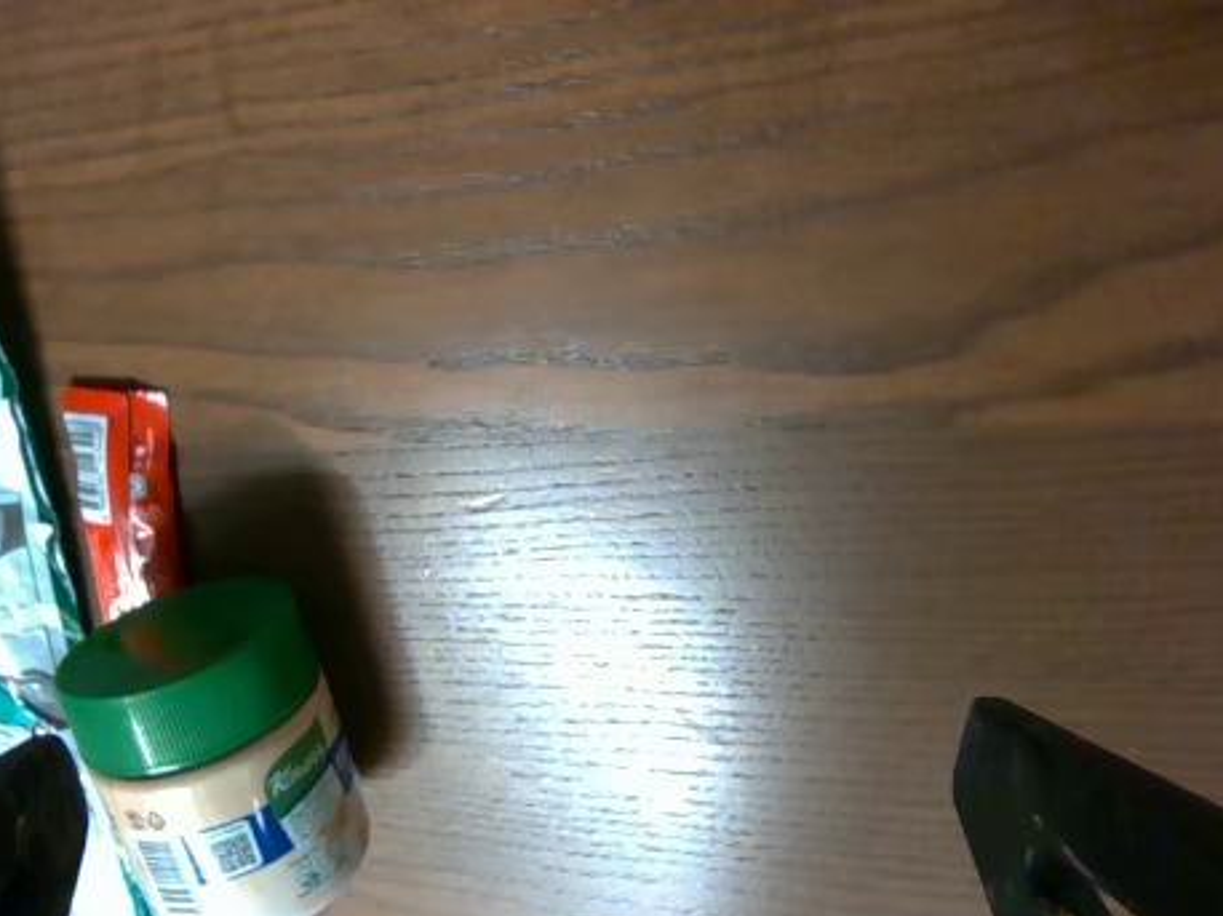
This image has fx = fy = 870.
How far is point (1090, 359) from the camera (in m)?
0.184
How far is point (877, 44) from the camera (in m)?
0.174
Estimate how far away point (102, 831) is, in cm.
31.0
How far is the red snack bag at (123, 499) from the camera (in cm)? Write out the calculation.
True size ~ 2.9 cm
Opposite edges: (82, 505), (174, 492)
Size in the image = sqrt((174 - 82)**2 + (505 - 492)**2) = 93 px
Distance = focal length * true size / size in the image = 870 * 2.9 / 93 = 27.1 cm
